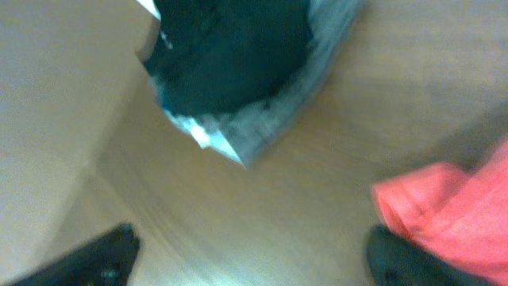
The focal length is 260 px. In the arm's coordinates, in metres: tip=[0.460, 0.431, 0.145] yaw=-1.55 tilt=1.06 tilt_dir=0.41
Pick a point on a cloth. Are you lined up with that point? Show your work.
Cloth: pixel (443, 205)
Spot straight below the gripper: (361, 263)
Gap right in the image ≈ 0.066 m
Gap up in the image ≈ 0.033 m
Image right, in the arm's axes = (cos(yaw), sin(yaw)) = (cos(-1.55), sin(-1.55)) = (0.021, -1.000)
Image up, in the arm's axes = (-sin(yaw), cos(yaw)) = (1.000, 0.021)
Move = gap right × image right + gap up × image up = 0.066 × (0.021, -1.000) + 0.033 × (1.000, 0.021) = (0.034, -0.065) m
Target = tip + move = (0.460, 0.431) + (0.034, -0.065) = (0.494, 0.366) m
Distance to move = √(0.034² + (-0.065)²) = 0.073 m
Lined up (within 0.02 m)? 0.073 ≥ 0.02, so no
